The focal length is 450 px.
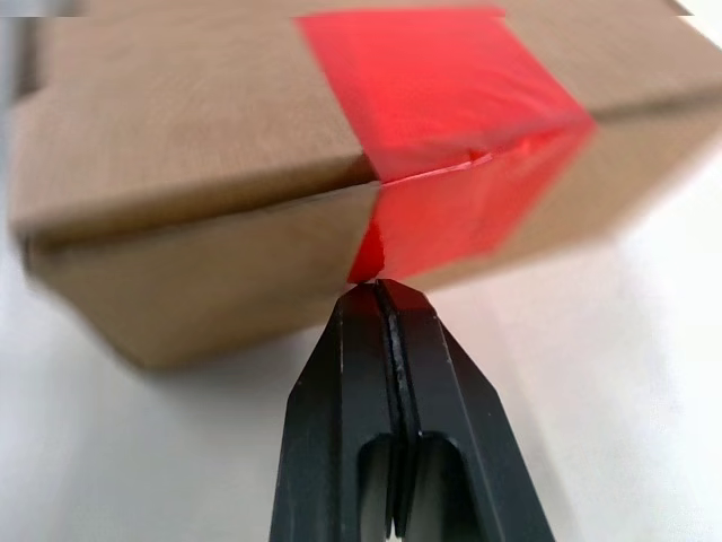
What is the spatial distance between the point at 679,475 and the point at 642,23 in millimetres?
106

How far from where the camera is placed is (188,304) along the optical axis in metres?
0.08

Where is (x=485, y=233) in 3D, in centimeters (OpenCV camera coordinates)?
(2.9, -0.7, 10.0)

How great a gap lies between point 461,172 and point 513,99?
0.064ft

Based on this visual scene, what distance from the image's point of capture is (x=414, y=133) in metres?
0.07

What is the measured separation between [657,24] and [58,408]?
0.16 metres

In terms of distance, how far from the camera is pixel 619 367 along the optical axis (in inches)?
4.59

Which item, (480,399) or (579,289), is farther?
(579,289)

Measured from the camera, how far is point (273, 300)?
3.33 inches

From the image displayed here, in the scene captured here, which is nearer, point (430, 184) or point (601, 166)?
point (430, 184)

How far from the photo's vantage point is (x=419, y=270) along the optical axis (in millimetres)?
98

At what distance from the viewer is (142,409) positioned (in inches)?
3.69

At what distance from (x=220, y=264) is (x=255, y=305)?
1.6cm

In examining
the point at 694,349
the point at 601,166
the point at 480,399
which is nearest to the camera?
the point at 480,399

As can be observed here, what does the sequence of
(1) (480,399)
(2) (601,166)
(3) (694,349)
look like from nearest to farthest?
(1) (480,399), (2) (601,166), (3) (694,349)

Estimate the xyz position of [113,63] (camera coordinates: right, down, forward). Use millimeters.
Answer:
(-41, -34, 76)

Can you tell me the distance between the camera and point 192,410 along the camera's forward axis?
0.09 m

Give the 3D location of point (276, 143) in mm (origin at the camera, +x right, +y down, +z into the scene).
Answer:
(-11, -18, 66)

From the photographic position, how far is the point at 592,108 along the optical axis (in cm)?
8.1

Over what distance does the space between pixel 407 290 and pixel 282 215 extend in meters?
0.03

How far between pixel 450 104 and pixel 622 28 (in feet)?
0.19

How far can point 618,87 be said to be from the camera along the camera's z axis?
0.09 metres

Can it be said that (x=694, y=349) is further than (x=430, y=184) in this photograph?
Yes
